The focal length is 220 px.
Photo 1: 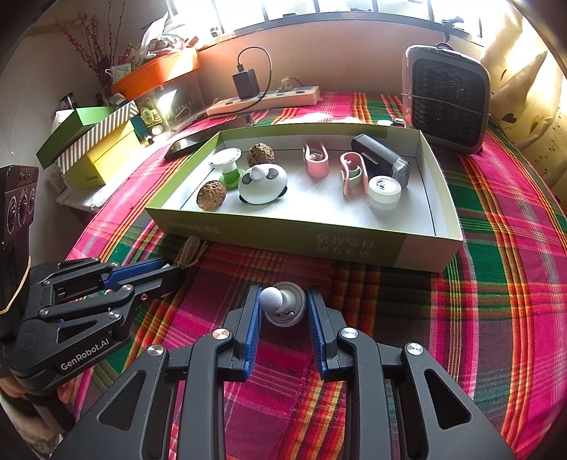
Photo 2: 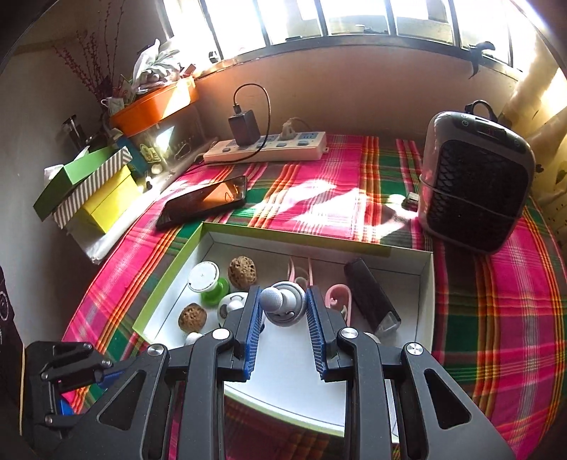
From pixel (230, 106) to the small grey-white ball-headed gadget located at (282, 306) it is 57.5 centimeters.
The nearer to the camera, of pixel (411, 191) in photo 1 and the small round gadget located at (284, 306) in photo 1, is the small round gadget located at (284, 306) in photo 1.
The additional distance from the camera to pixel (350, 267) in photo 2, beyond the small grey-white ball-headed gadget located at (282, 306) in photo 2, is 6.9 centimeters.
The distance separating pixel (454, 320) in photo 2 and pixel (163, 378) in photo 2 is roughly 21.0 centimeters.
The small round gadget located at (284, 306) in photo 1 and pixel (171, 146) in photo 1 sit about 37.8 centimeters from each other.
